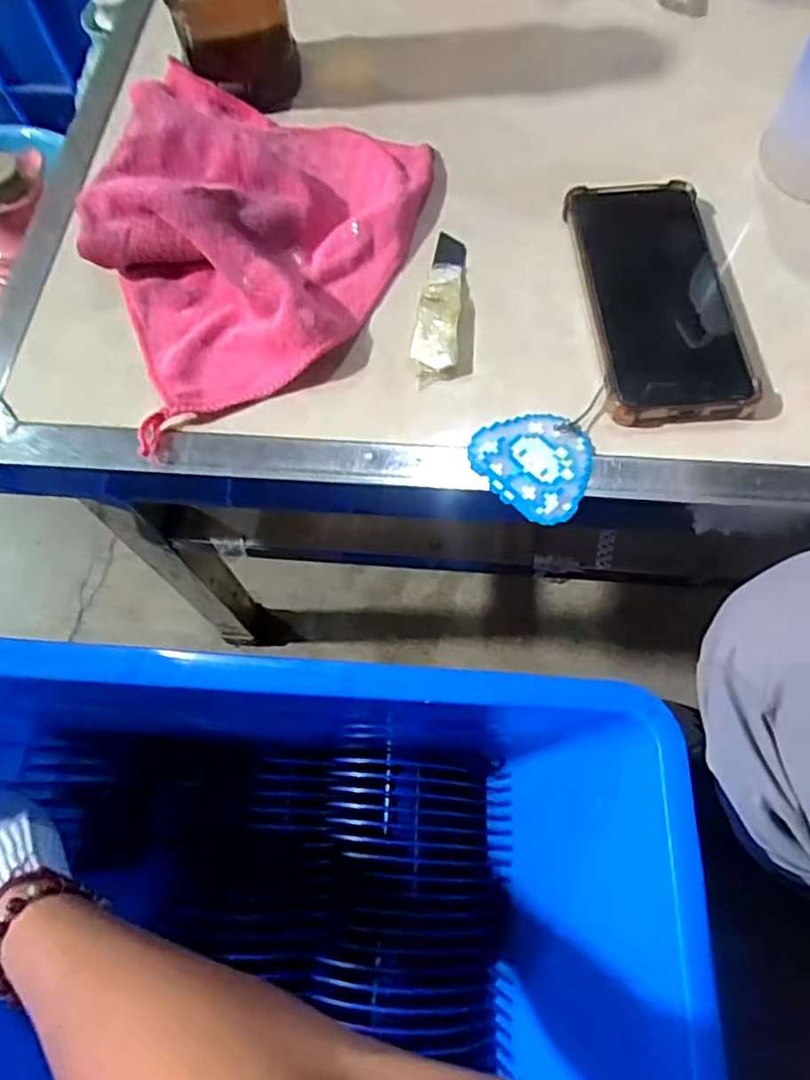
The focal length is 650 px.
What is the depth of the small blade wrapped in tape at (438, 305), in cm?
37.3
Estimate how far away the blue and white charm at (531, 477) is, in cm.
33.4
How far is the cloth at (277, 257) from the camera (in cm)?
37.5
